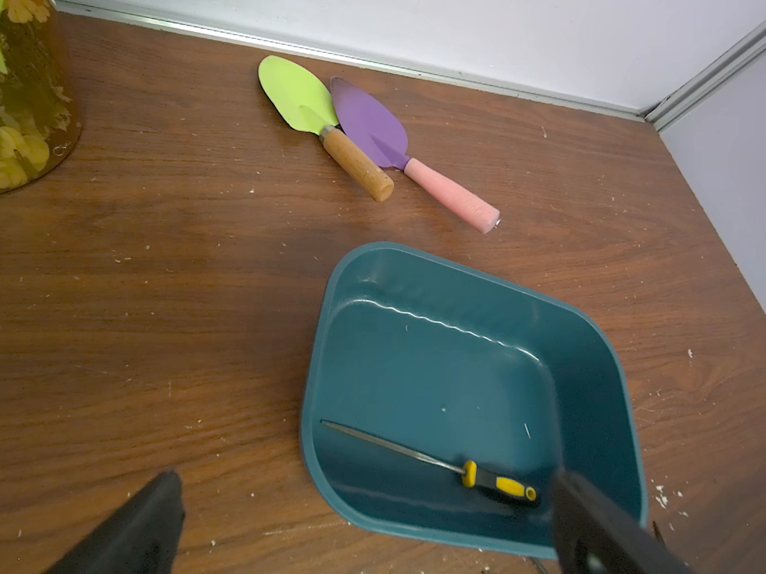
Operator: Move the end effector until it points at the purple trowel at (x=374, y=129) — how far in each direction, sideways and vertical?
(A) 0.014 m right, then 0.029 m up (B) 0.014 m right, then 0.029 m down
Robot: (A)
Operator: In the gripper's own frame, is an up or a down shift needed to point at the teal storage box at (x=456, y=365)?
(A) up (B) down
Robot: (B)
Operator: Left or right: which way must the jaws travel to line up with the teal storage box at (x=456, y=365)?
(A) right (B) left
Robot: (A)
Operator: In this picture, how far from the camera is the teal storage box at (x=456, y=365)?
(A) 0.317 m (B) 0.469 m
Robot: (A)
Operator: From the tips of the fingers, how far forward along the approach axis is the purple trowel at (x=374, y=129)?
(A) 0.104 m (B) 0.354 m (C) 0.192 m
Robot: (B)
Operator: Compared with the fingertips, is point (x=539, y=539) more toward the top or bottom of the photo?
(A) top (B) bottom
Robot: (B)
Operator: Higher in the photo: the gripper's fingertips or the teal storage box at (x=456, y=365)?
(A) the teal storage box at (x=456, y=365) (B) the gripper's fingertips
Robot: (A)
